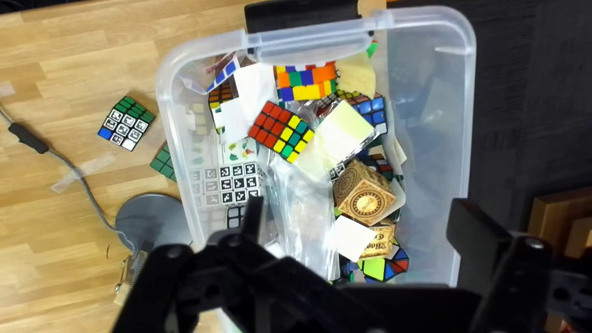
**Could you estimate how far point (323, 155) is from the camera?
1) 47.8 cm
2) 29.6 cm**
1) 47.8 cm

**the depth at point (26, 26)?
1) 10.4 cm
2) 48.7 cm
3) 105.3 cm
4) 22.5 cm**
2) 48.7 cm

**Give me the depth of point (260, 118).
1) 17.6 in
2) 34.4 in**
1) 17.6 in

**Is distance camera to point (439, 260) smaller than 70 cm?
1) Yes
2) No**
1) Yes

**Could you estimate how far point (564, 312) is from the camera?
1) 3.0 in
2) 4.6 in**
2) 4.6 in

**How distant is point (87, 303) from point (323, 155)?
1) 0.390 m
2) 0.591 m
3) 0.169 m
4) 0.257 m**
2) 0.591 m

